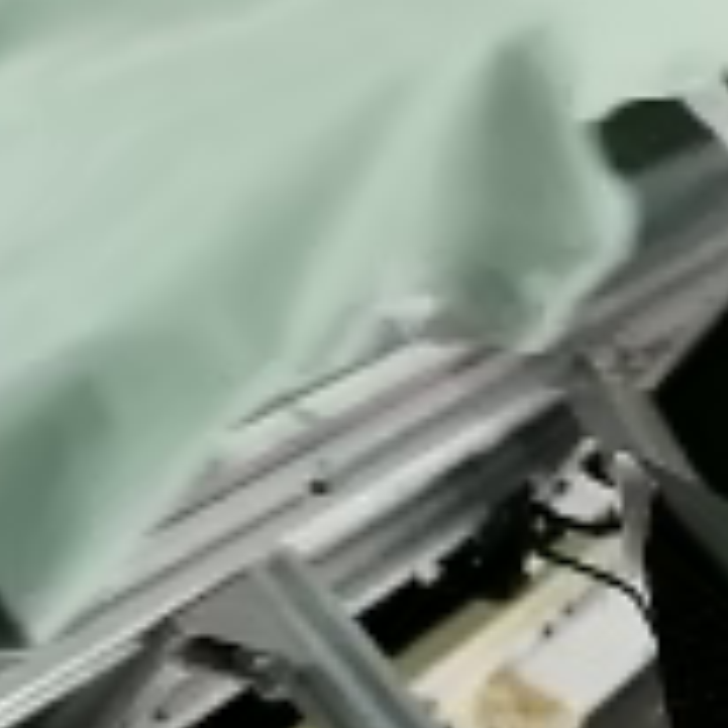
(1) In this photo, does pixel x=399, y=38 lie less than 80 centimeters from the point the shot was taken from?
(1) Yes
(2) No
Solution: 1
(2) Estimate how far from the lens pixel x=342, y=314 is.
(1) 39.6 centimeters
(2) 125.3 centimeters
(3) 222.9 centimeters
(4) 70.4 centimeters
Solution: 1
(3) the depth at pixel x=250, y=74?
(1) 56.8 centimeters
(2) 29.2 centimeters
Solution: 2
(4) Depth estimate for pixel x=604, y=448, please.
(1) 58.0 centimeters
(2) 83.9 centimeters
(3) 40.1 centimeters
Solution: 1
